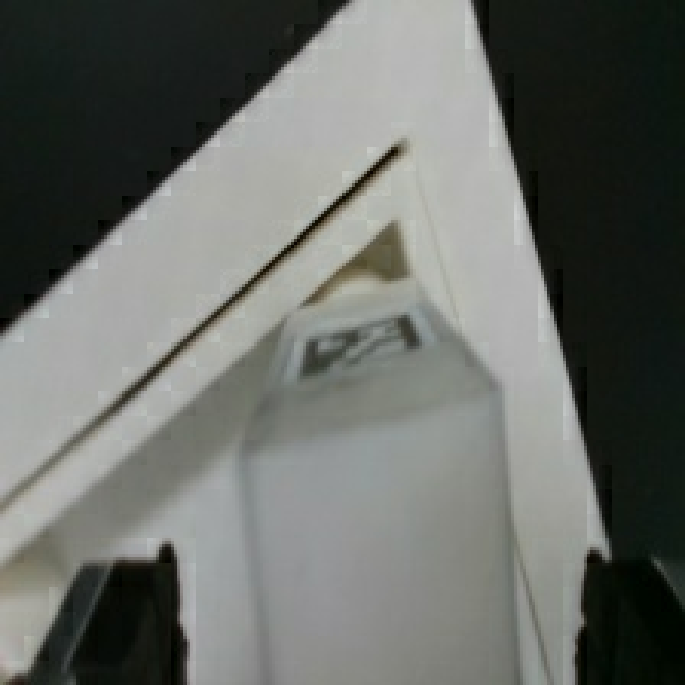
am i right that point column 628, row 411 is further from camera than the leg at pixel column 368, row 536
yes

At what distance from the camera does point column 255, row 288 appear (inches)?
4.7

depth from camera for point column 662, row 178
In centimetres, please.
14.3

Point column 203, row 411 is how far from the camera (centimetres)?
14.6

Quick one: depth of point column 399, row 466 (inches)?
2.3

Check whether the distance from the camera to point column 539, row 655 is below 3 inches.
no

